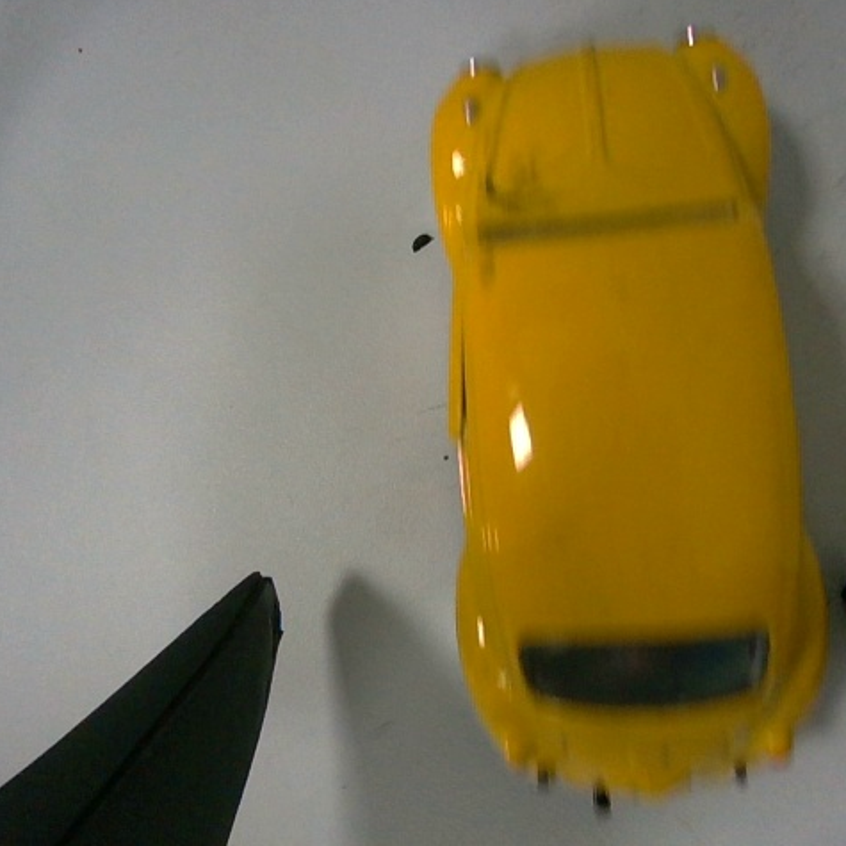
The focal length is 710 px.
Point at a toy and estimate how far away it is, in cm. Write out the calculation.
Pixel: (642, 601)
Edges: (573, 54), (662, 793)
Size in pixels = sqrt((662 - 573)^2 + (793 - 54)^2) = 744 px
Physical size ≈ 8.8 cm
Depth = focal length * physical size / size in pixels = 710 * 8.8 / 744 = 8.4 cm
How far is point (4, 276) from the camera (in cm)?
12.4
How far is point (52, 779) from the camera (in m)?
0.064
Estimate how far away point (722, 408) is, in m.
0.078
